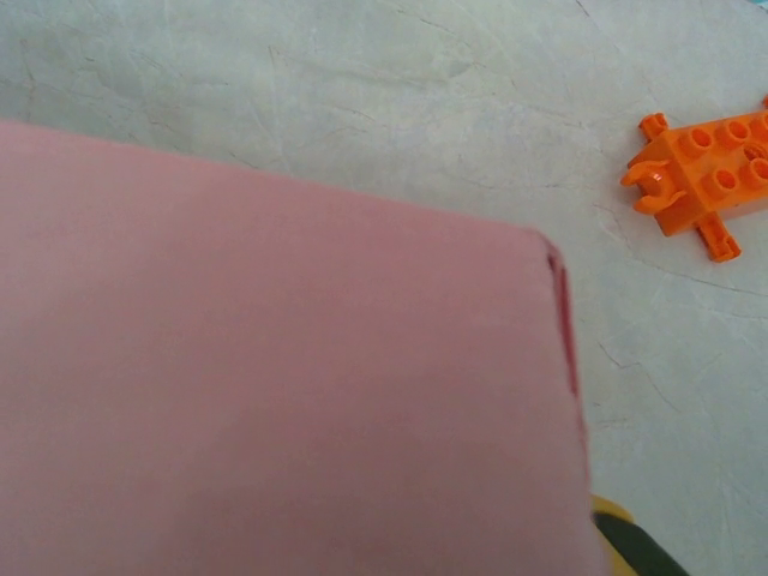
Operator: Which direction and how far sideways to align the fingertips with the orange toy brick seen at (708, 168)? Round it.
Robot: About 11 centimeters to the right.
Operator: on the wrist cam picture how far up or down is the orange toy brick seen at (708, 168) from where the fingers aim
Round it.
Robot: Jog 4 centimeters up.
Operator: Tell me how much farther the gripper must advance to line up with the orange toy brick seen at (708, 168). Round it.
Robot: 9 centimeters ahead.
